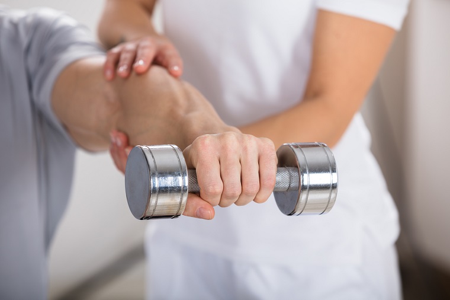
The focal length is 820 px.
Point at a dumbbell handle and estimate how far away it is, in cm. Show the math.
Pixel: (280, 185)
Edge pixels: (189, 181), (299, 179)
Apparent span = √((299 - 189)² + (181 - 179)²) = 110 px
Real span ≈ 11.5 cm
Distance = focal length × real span / apparent span = 820 × 11.5 / 110 = 85.7 cm
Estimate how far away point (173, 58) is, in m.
1.233
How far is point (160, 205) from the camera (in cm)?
80.3
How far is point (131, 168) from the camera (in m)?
0.831
